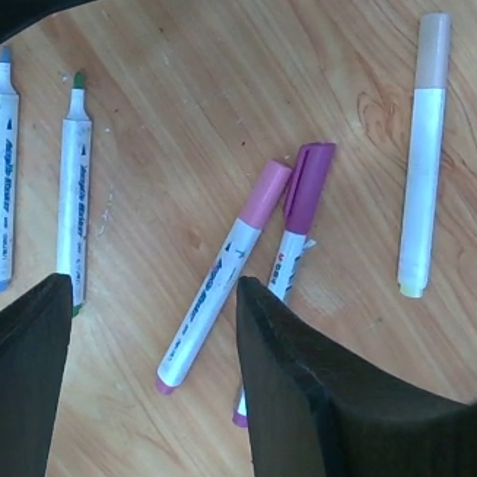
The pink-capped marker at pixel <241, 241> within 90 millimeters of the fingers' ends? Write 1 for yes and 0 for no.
0

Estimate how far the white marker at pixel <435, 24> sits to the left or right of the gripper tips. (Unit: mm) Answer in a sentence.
The side-to-side move that centers the gripper on the white marker at pixel <435, 24> is 113 millimeters right.

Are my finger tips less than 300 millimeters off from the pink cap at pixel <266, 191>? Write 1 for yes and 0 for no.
1

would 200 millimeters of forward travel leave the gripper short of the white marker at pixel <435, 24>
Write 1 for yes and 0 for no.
0

